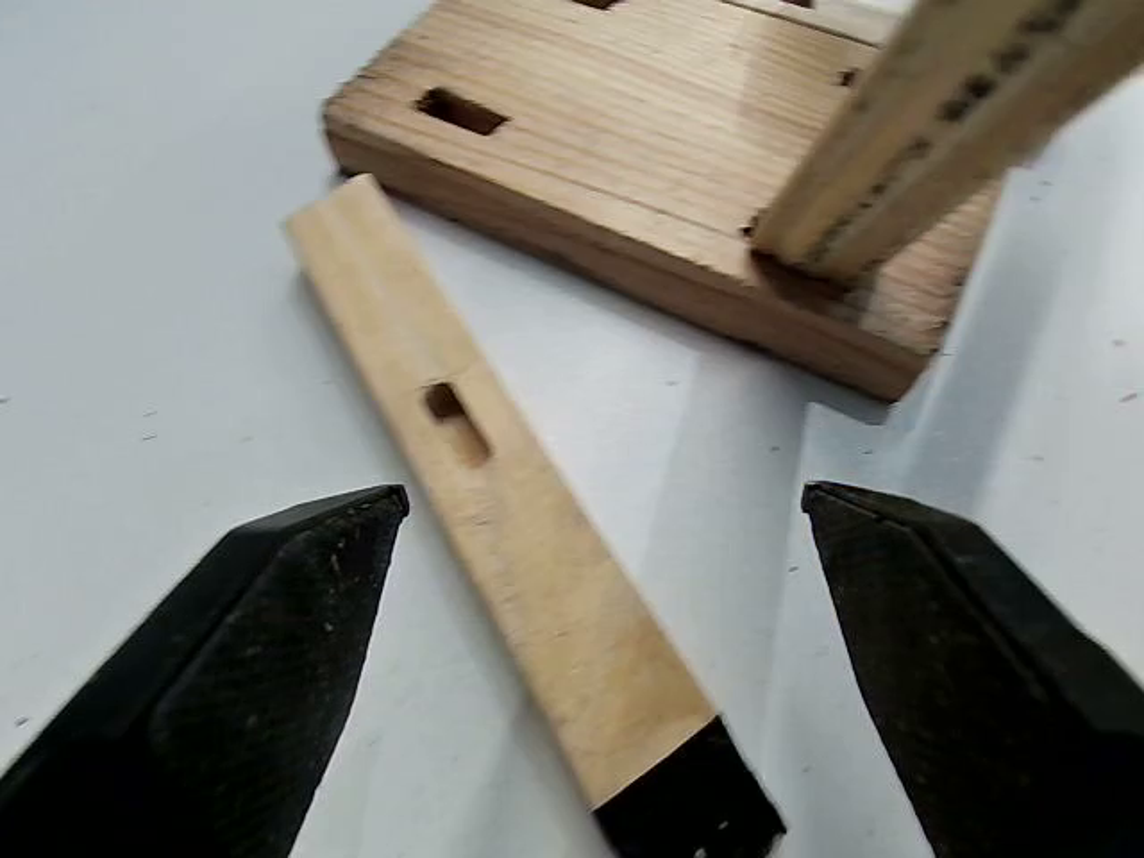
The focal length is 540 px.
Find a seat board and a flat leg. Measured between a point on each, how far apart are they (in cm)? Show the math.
Seat board: at (626, 145), depth ~ 18.6 cm
Flat leg: at (519, 553), depth ~ 13.6 cm
Difference in the image plane ~ 13.5 cm
Depth difference = 18.6 - 13.6 = 5.0 cm
Distance = sqrt(difference in the image plane**2 + depth difference**2) = sqrt(13.5**2 + 5.0**2) = 14.4 cm
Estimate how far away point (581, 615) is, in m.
0.13
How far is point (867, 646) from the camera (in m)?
0.08
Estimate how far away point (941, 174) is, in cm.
11.7
